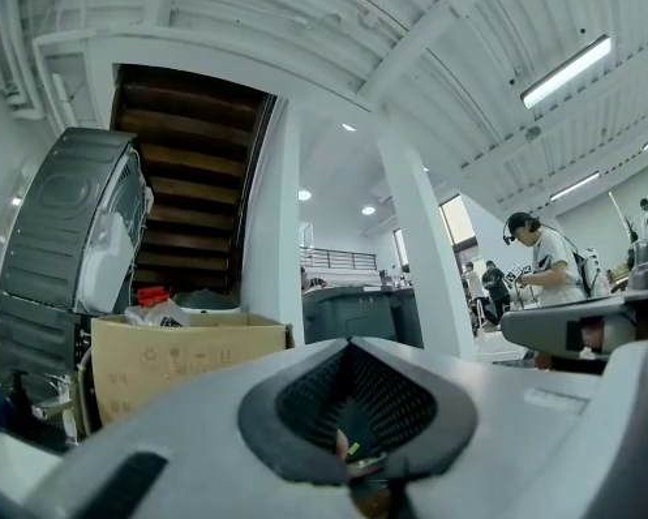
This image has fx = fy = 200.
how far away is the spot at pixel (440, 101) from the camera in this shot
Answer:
Looking through the camera, the spot at pixel (440, 101) is about 1.28 metres away.
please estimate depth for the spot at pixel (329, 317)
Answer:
In this image, the depth of the spot at pixel (329, 317) is roughly 0.97 metres.
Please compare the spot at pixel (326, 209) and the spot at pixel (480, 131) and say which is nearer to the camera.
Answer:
From the camera's viewpoint, the closer of the spot at pixel (326, 209) and the spot at pixel (480, 131) is the spot at pixel (480, 131).
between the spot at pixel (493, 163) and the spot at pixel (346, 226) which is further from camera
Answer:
Comparing the spot at pixel (493, 163) with the spot at pixel (346, 226), the object at greater depth is the spot at pixel (346, 226).
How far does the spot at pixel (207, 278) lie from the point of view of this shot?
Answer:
From the lens, the spot at pixel (207, 278) is about 2.15 metres away.
